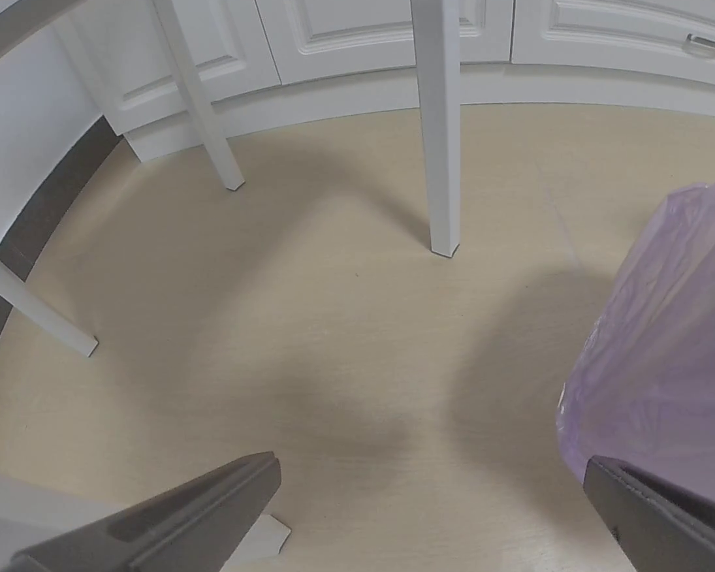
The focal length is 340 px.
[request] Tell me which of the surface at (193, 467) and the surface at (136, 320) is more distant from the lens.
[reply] the surface at (136, 320)
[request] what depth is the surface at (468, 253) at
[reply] approx. 36.7 centimeters
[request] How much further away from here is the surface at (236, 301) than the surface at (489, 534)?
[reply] approx. 19.5 centimeters
